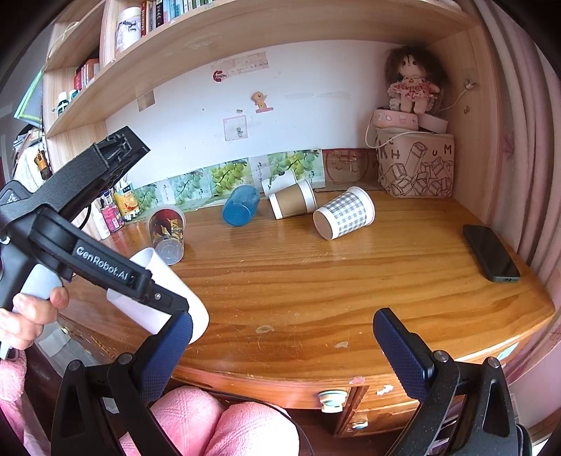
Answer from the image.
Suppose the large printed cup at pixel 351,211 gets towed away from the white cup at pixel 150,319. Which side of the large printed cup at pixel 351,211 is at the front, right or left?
right
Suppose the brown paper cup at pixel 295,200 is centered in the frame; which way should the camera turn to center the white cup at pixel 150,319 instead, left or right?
left
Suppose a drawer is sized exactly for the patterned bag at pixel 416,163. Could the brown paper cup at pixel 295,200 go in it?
yes
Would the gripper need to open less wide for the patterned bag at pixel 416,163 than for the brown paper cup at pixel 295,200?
no
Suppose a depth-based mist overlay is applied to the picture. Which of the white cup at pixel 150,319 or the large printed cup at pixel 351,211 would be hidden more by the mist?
the large printed cup
